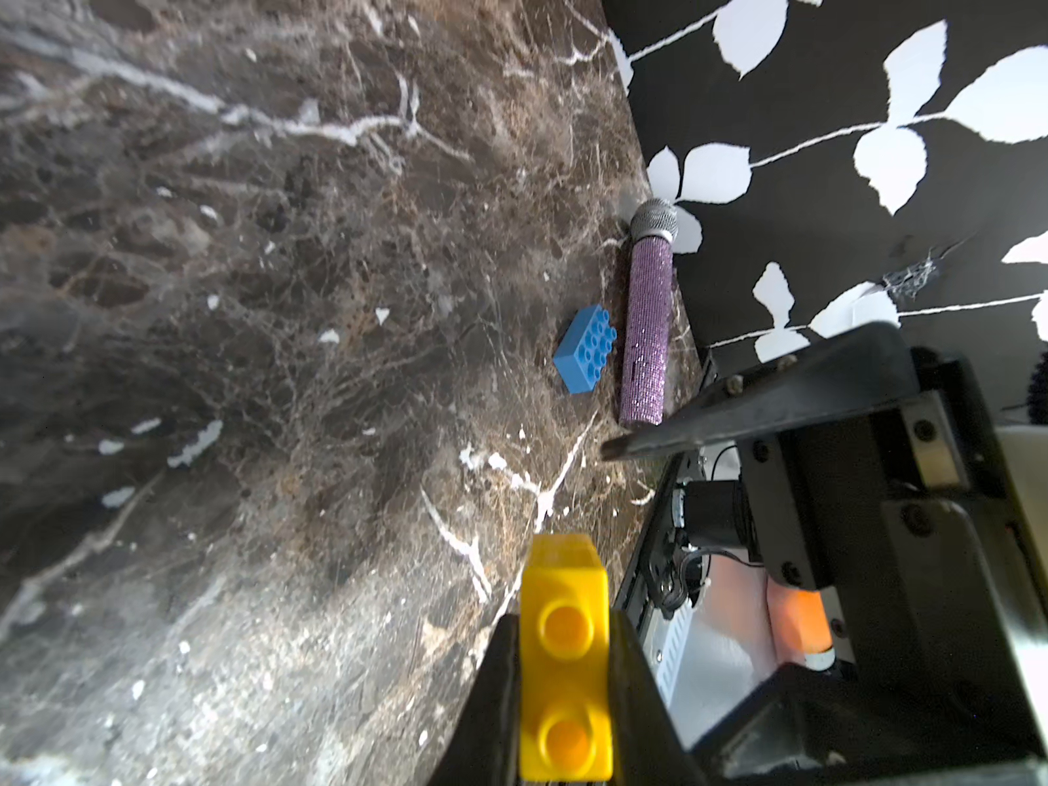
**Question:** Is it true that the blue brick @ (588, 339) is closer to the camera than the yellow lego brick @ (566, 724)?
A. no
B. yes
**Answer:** A. no

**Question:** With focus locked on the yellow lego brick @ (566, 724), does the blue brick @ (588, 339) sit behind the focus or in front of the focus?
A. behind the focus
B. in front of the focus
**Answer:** A. behind the focus

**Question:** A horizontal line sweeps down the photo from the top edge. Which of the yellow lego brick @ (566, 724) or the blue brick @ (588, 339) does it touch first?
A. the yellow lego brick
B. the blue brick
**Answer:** B. the blue brick

